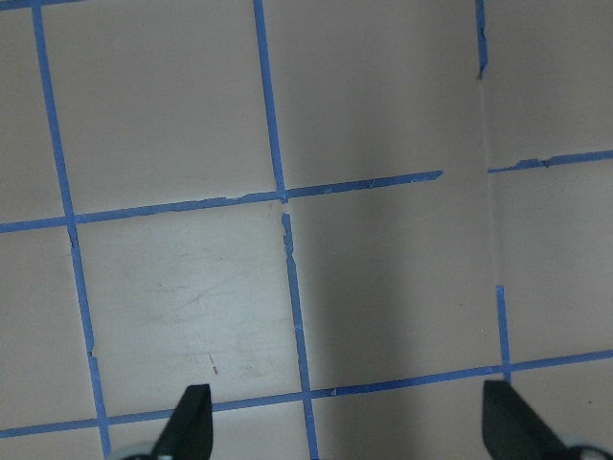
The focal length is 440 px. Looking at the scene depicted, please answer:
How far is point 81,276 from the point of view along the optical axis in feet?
1.66

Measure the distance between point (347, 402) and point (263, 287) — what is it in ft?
0.56

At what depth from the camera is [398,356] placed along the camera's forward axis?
20.84 inches

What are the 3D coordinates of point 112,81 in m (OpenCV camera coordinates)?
(-0.217, -0.166, 0.490)

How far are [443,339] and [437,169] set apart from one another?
7.96 inches

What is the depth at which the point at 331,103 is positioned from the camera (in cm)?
50.1

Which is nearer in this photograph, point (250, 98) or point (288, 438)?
point (250, 98)

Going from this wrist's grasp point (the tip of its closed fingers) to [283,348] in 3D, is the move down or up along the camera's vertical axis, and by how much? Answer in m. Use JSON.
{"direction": "down", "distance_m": 0.080}

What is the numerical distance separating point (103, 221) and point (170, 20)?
0.23 m

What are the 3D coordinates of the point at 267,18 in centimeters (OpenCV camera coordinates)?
(-4.6, -23.6, 49.1)

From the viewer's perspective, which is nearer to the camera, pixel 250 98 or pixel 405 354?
pixel 250 98

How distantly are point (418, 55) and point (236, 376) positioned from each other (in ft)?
1.39

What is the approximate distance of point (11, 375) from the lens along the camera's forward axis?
1.682ft

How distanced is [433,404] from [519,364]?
11.5 cm

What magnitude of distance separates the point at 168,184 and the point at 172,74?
0.12m

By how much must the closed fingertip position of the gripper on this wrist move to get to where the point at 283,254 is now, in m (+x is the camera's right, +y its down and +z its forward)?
(-0.043, -0.031, 0.353)

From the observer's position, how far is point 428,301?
1.722ft

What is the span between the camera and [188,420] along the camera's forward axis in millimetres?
121

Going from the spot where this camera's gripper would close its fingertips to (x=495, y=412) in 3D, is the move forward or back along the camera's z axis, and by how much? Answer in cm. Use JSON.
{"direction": "back", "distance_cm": 2.6}

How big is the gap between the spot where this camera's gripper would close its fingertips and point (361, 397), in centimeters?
40.0

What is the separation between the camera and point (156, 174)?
0.50 metres

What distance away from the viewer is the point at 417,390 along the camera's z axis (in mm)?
534

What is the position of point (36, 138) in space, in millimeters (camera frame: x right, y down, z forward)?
(-302, -104, 492)

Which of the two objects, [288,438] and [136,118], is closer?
[136,118]

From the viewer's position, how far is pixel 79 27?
0.48 metres
